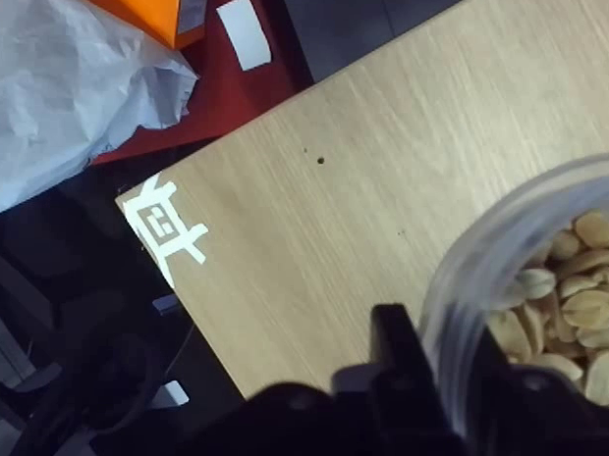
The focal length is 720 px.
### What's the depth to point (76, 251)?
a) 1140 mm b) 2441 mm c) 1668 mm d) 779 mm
c

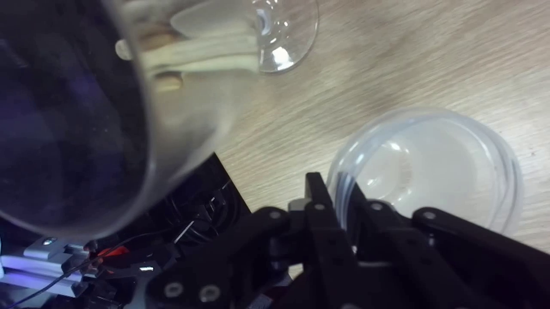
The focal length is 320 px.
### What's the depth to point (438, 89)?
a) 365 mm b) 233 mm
b

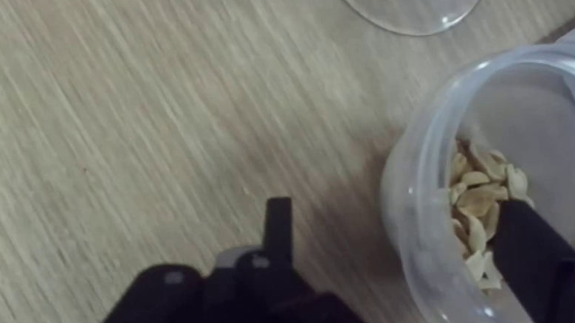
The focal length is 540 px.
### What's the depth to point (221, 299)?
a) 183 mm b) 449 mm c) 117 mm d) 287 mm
c

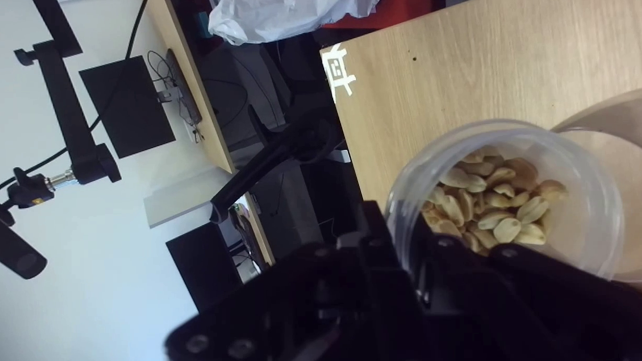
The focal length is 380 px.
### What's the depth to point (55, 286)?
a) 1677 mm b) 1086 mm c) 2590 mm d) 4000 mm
c

